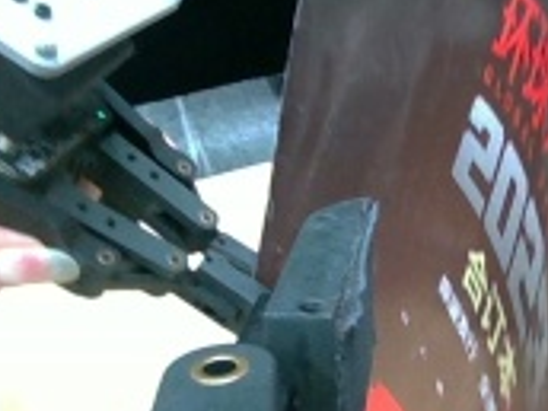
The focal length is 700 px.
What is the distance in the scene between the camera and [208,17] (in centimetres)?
147.5

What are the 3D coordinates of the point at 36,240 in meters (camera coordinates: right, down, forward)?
(-0.071, 0.011, 0.234)

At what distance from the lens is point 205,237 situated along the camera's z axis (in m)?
0.263

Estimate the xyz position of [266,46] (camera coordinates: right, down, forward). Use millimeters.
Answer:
(-9, -350, 1558)

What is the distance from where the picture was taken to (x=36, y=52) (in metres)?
0.192

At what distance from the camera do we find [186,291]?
25.2 centimetres

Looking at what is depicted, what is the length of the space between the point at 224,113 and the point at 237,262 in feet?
4.833

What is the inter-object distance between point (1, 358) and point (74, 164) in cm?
19.5

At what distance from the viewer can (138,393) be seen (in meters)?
0.373

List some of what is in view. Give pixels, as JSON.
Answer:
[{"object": "book", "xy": [466, 148]}]

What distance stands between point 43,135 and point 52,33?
51mm

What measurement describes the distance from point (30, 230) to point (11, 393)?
0.188 meters

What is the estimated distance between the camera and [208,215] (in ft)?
0.874

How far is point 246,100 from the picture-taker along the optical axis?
1.750m

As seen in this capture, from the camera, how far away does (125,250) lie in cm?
23.8
